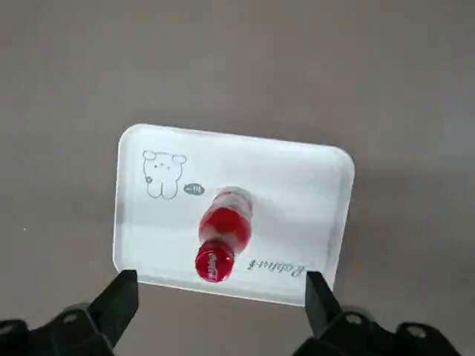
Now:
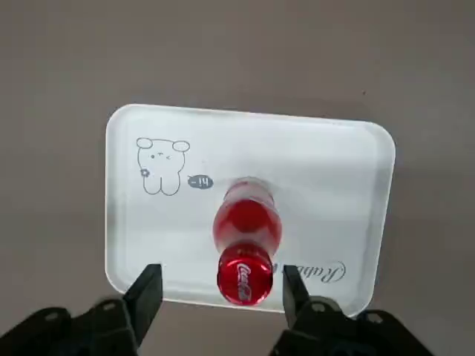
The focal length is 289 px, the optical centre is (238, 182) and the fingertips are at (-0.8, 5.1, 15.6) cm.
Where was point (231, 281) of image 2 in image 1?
[201, 265]
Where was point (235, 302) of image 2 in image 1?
[206, 280]
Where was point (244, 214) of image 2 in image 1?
[220, 219]
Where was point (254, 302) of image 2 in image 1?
[219, 280]
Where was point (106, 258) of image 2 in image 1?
[114, 247]
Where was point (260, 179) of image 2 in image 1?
[243, 190]
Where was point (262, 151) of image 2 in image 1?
[245, 167]
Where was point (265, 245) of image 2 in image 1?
[230, 243]
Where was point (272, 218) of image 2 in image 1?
[242, 223]
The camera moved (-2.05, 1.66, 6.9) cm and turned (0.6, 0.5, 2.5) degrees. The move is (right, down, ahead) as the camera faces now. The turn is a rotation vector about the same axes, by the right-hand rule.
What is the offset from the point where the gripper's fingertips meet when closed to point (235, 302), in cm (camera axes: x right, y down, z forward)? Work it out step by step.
In image 1: (206, 280)
Lens distortion: small
Without the rotation = (206, 280) rotated by (-0.6, -0.5, -2.5) degrees = (208, 285)
Parallax in x = 208 − 235 = -27 px
Pixels from centre = 208 − 238 = -30 px
Depth = (focal length × move right − pixels from centre × move ahead) / parallax = (289 × (-2.05) − (-30) × 6.9) / (-27) = (-592.45 − (-207)) / (-27) = -385.45 / (-27) = 14.3 cm
Right of the camera = (x − centre x) × depth / focal length = (235 − 238) × 14.3 / 289 = -0.1 cm
Down from the camera = (y − centre y) × depth / focal length = (302 − 182) × 14.3 / 289 = 5.9 cm
From the fingertips = (right, down, depth) − fingertips = (-0.1, 5.9, 14.3) − (-0.8, 5.1, 15.6) = (0.7, 0.8, -1.3) cm
Between the fingers? yes
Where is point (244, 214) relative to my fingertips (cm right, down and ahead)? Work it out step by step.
In image 1: (220, 219)
Lens distortion: small
Without the rotation = (220, 219) rotated by (-0.6, -0.5, -2.5) degrees = (219, 223)
Parallax in x = 219 − 244 = -25 px
Pixels from centre = 219 − 238 = -19 px
Depth = (focal length × move right − pixels from centre × move ahead) / parallax = (289 × (-2.05) − (-19) × 6.9) / (-25) = (-592.45 − (-131.1)) / (-25) = -461.35 / (-25) = 18.5 cm
Right of the camera = (x − centre x) × depth / focal length = (244 − 238) × 18.5 / 289 = 0.4 cm
Down from the camera = (y − centre y) × depth / focal length = (214 − 182) × 18.5 / 289 = 2.0 cm
From the fingertips = (right, down, depth) − fingertips = (0.4, 2.0, 18.5) − (-0.8, 5.1, 15.6) = (1.2, -3.1, 2.9) cm
Between the fingers? no
